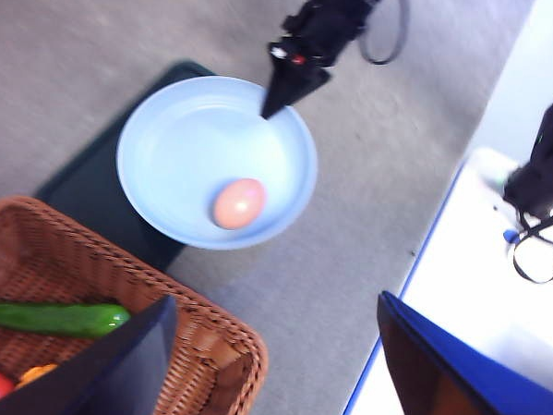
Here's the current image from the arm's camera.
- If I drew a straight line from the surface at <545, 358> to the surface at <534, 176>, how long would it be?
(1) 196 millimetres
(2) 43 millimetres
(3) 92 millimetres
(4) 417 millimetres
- (1)
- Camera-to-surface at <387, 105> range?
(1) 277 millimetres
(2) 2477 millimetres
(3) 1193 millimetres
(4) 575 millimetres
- (4)
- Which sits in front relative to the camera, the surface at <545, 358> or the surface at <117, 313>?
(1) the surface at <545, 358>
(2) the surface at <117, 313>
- (2)
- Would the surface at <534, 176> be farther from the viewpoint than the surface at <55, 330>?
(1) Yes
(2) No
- (1)
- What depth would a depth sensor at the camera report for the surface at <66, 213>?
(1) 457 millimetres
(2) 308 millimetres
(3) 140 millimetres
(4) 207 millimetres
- (1)
